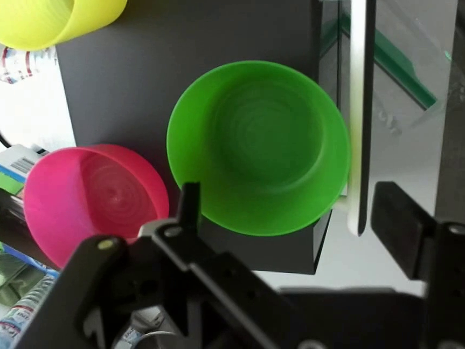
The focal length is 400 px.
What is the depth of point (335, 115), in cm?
23.7
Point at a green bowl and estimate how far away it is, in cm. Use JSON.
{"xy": [260, 144], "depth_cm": 30.0}
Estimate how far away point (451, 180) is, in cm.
122.2
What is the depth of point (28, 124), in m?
0.557
